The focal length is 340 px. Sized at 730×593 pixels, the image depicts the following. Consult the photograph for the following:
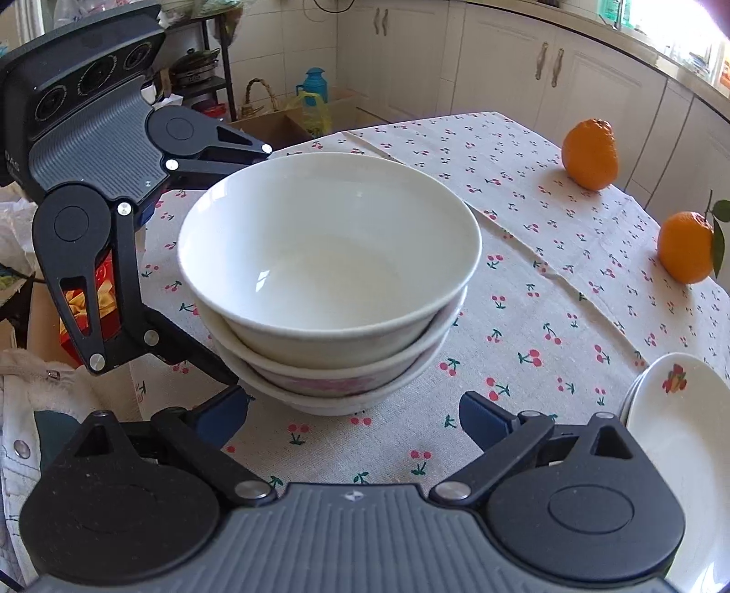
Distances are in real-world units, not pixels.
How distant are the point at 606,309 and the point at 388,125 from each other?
33.7cm

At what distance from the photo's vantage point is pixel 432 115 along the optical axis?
4.113 feet

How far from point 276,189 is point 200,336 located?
10.3 cm

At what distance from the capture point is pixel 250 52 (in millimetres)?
1256

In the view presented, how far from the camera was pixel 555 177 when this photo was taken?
0.347 meters

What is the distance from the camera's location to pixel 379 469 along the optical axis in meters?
0.152

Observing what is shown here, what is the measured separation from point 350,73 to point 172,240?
69.93 inches

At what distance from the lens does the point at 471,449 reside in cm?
15.9

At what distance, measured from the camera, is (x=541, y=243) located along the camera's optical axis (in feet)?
0.860

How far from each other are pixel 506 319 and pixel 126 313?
218mm

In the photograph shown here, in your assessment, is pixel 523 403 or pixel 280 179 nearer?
pixel 280 179

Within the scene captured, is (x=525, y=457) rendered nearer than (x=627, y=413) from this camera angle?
Yes

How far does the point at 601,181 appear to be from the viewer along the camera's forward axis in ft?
1.023

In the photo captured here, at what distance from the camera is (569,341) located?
200 mm

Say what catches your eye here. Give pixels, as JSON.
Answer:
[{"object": "plates", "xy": [680, 429]}]

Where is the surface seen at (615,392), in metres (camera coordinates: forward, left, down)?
(0.176, -0.178, 0.054)

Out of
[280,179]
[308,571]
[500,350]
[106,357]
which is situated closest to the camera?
[308,571]

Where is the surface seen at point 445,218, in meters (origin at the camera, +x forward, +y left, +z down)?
(0.137, -0.039, -0.040)
